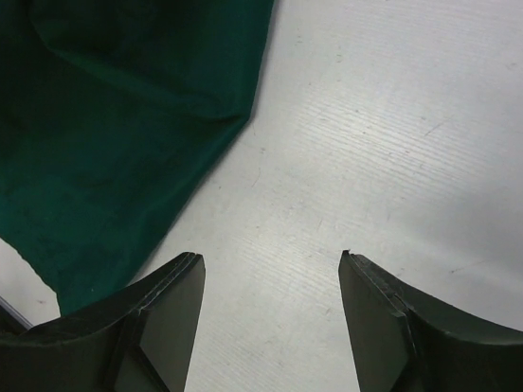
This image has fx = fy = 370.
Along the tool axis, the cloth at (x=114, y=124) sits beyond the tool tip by twenty-four centimetres.
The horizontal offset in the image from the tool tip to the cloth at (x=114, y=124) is sixteen centimetres left.
